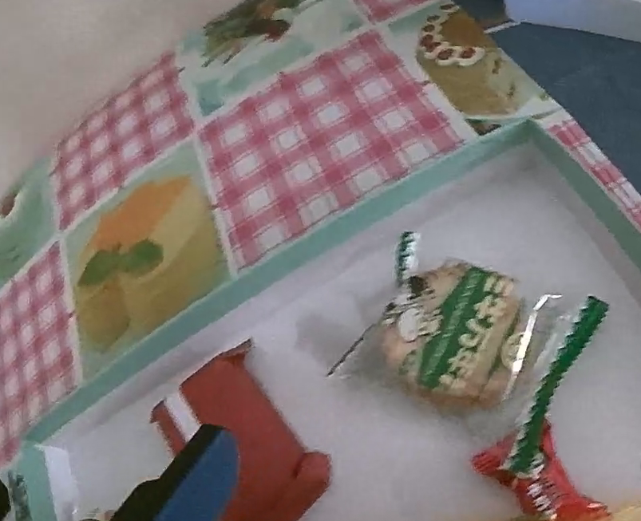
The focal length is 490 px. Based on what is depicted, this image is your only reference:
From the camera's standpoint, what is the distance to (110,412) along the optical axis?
0.713 ft

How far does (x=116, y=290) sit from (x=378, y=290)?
15.5 cm

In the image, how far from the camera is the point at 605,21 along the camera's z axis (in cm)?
20.1

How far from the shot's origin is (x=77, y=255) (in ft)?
0.937

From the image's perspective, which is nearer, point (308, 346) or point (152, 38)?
point (308, 346)

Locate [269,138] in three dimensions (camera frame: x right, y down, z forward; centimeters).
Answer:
(-2.9, -6.5, 25.8)

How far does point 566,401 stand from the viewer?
145 mm

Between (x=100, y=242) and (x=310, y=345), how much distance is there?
6.45 inches

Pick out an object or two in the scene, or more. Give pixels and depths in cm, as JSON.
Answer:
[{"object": "green-wrapped biscuit", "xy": [462, 345], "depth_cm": 14.9}]

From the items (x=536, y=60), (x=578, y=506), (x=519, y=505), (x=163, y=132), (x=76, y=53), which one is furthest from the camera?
(x=76, y=53)

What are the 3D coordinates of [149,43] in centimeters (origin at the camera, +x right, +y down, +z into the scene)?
(-14.2, -16.6, 34.3)

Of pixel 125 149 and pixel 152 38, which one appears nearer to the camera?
pixel 125 149

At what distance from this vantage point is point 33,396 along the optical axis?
10.31 inches

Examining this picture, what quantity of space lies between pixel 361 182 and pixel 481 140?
6.6 centimetres

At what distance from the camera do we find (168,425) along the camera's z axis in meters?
0.176

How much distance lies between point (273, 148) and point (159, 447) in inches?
6.16

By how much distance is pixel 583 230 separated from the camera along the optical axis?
0.164m

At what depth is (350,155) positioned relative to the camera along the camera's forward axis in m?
0.232
